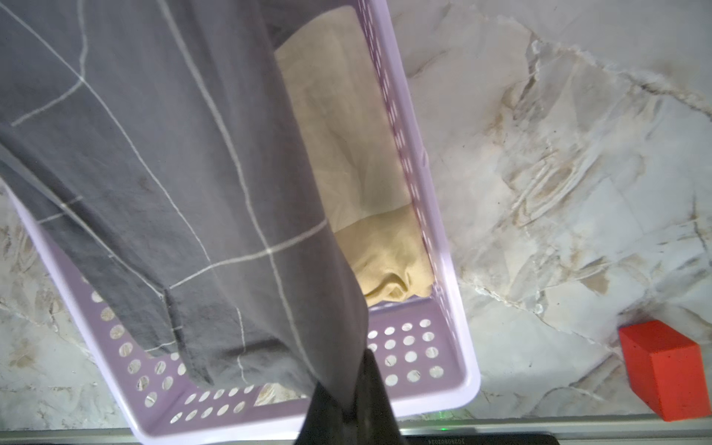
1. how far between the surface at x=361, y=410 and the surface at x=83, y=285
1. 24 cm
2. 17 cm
1
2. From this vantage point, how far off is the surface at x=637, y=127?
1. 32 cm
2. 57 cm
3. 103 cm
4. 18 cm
4
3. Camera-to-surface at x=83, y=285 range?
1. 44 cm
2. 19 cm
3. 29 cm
2
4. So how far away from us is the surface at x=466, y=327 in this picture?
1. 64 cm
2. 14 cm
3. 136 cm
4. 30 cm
2
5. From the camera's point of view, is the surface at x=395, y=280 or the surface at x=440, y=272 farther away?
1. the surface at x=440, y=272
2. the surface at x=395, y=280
2
